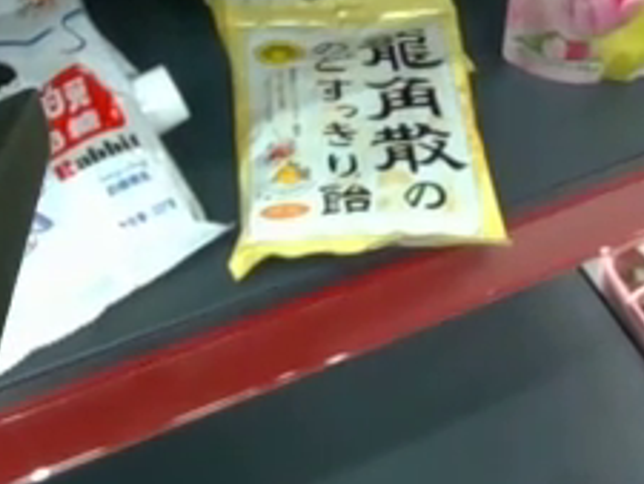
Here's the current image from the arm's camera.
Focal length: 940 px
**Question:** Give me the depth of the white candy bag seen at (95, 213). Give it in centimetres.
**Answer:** around 44.3 centimetres

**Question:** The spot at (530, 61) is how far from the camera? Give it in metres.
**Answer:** around 0.537 metres

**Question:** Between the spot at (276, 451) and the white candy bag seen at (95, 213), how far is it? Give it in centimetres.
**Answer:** around 43.0 centimetres

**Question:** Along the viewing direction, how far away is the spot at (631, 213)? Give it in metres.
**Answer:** around 0.508 metres

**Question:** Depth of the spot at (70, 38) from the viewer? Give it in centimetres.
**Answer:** around 48.6 centimetres

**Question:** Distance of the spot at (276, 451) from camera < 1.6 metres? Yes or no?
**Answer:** yes

